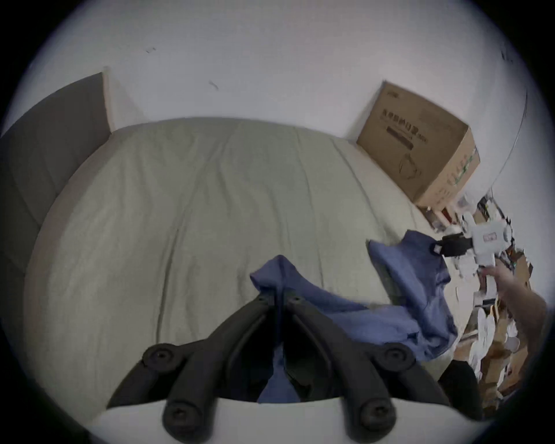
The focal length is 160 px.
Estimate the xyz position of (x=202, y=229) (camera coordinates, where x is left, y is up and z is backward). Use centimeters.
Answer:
(13.8, -1.3, -28.1)

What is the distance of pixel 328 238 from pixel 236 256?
192 millimetres

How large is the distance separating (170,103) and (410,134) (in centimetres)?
120.9

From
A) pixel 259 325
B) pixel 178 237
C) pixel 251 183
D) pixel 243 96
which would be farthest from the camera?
pixel 243 96

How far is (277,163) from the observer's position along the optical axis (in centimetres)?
48.5

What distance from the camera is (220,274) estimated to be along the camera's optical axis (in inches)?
9.41

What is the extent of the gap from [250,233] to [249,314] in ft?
0.753

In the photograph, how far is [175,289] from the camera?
0.669 ft

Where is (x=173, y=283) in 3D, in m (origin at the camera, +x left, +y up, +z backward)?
(0.161, -0.093, -0.208)

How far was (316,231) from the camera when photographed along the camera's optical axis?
1.123ft

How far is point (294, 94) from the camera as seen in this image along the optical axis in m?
0.676

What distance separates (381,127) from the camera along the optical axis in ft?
2.448

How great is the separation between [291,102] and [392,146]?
0.598 meters

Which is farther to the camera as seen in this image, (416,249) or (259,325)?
(416,249)

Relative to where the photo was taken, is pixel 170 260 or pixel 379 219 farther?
pixel 379 219

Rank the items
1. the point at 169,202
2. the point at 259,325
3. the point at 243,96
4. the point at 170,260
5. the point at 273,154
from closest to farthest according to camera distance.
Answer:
the point at 259,325
the point at 170,260
the point at 169,202
the point at 273,154
the point at 243,96

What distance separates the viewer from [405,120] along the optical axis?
1.892 ft

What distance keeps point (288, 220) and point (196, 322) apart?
0.253 meters

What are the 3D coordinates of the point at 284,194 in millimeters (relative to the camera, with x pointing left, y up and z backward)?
(-17, 70, -396)

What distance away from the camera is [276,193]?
1.280 ft

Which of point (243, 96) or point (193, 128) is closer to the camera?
point (193, 128)

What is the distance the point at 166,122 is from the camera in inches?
22.56

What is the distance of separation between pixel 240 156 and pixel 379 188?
543 mm
